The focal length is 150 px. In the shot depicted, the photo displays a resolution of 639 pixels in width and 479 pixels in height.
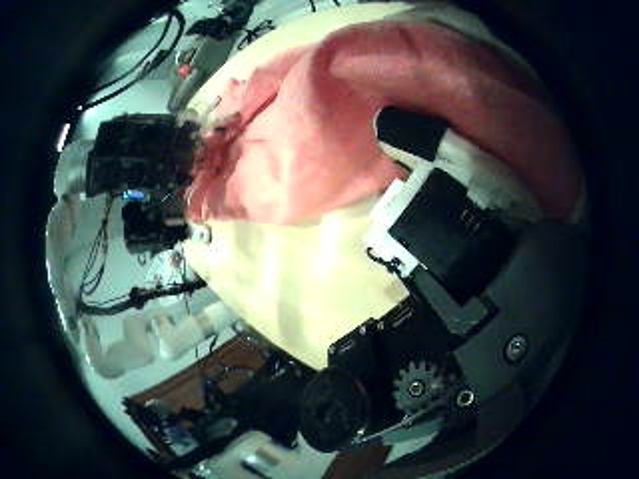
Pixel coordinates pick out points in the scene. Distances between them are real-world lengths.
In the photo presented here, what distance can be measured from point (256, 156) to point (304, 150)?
0.085 meters

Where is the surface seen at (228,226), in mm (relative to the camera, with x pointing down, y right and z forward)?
(-20, -188, 304)

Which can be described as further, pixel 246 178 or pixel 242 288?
pixel 242 288

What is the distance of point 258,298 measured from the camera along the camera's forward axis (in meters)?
0.305

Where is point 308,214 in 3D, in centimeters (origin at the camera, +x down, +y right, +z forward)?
(-2.5, -0.7, 18.1)

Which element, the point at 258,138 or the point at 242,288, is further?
the point at 242,288

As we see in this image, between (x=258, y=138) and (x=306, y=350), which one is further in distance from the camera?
(x=306, y=350)

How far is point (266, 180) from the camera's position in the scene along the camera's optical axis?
198 mm

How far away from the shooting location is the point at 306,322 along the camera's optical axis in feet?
0.796

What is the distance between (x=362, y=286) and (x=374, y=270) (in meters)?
0.027

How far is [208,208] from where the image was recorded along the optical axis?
285 mm

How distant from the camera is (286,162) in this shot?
7.01 inches

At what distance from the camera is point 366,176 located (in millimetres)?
137

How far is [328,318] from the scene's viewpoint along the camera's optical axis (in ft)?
0.706

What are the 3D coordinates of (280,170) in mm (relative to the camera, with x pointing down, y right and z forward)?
(-85, -44, 185)

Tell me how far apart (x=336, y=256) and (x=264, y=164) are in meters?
0.161

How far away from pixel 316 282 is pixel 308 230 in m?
0.076

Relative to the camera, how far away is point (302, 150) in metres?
0.164

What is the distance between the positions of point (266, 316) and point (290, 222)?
24.1 cm

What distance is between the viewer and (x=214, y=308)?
0.414 metres

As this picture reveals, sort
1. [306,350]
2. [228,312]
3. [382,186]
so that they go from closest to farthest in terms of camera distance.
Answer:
[382,186], [306,350], [228,312]

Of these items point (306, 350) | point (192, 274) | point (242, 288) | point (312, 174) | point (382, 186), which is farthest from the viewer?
point (192, 274)

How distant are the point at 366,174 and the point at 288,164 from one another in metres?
0.097
